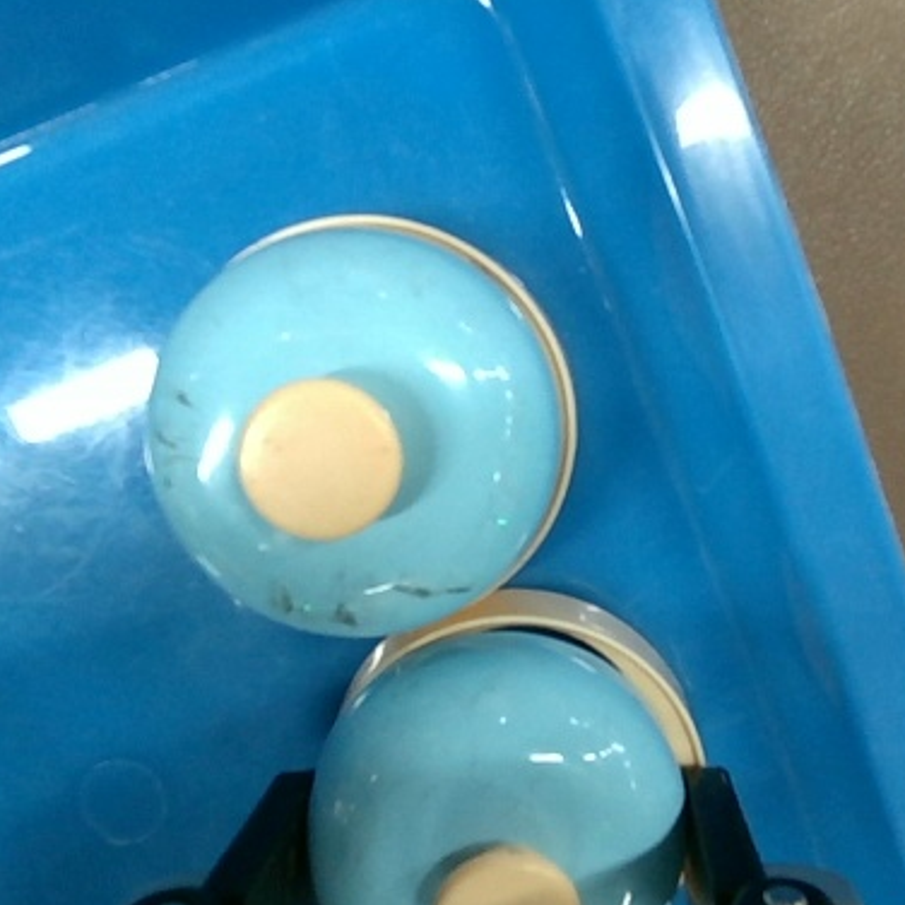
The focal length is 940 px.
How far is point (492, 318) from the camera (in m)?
0.12
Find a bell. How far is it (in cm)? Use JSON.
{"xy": [487, 850], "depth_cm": 12.2}
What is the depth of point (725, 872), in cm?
12.2
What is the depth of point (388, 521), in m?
0.12
